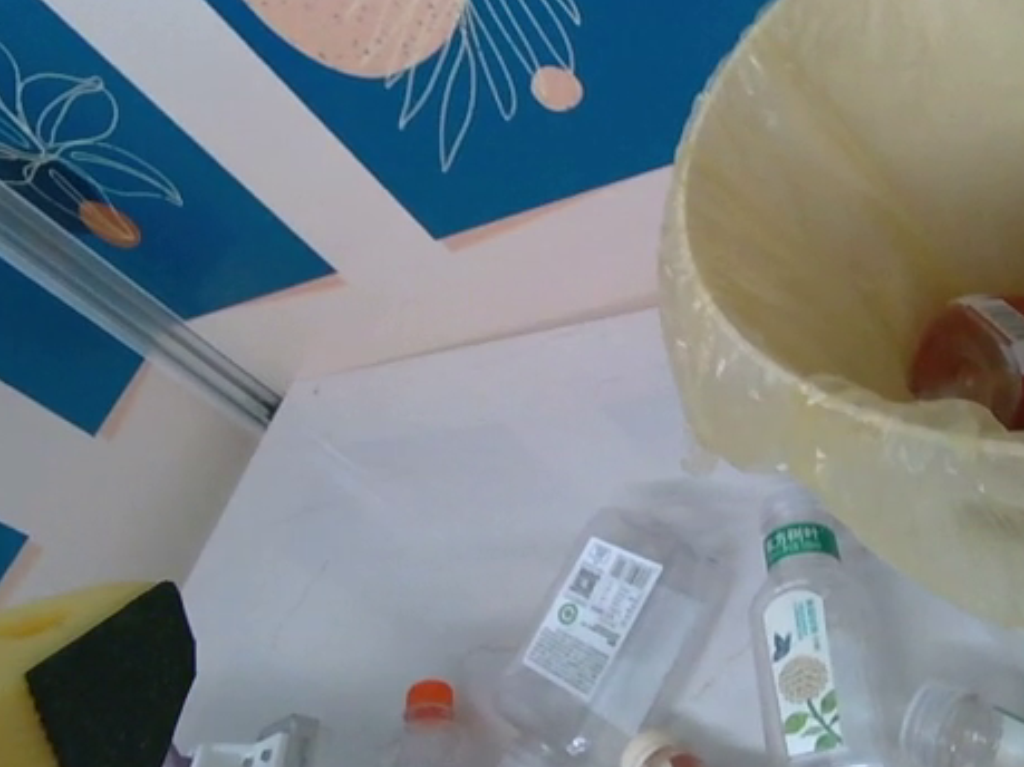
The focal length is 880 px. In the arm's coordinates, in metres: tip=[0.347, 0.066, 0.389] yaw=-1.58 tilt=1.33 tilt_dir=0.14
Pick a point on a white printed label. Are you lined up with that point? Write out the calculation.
White printed label: at (590, 620)
Spot straight below the gripper: below the image
Gap right in the image ≈ -0.209 m
Gap up in the image ≈ 0.203 m
Image right, in the arm's axes = (cos(yaw), sin(yaw)) = (cos(-1.58), sin(-1.58)) = (-0.009, -1.000)
Image up, in the arm's axes = (-sin(yaw), cos(yaw)) = (1.000, -0.009)
Move = gap right × image right + gap up × image up = -0.209 × (-0.009, -1.000) + 0.203 × (1.000, -0.009) = (0.205, 0.207) m
Goal = tip + move = (0.347, 0.066) + (0.205, 0.207) = (0.552, 0.273) m
Length of the move = √(0.205² + 0.207²) = 0.291 m
Lined up (within 0.02 m)? 0.291 ≥ 0.02, so no
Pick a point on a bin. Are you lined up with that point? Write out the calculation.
Bin: at (862, 181)
Spot straight below the gripper: below the image
Gap right in the image ≈ 0.028 m
Gap up in the image ≈ 0.257 m
Image right, in the arm's axes = (cos(yaw), sin(yaw)) = (cos(-1.58), sin(-1.58)) = (-0.009, -1.000)
Image up, in the arm's axes = (-sin(yaw), cos(yaw)) = (1.000, -0.009)
Move = gap right × image right + gap up × image up = 0.028 × (-0.009, -1.000) + 0.257 × (1.000, -0.009) = (0.257, -0.030) m
Goal = tip + move = (0.347, 0.066) + (0.257, -0.030) = (0.604, 0.036) m
Length of the move = √(0.257² + (-0.030)²) = 0.259 m
Lined up (within 0.02 m)? 0.259 ≥ 0.02, so no
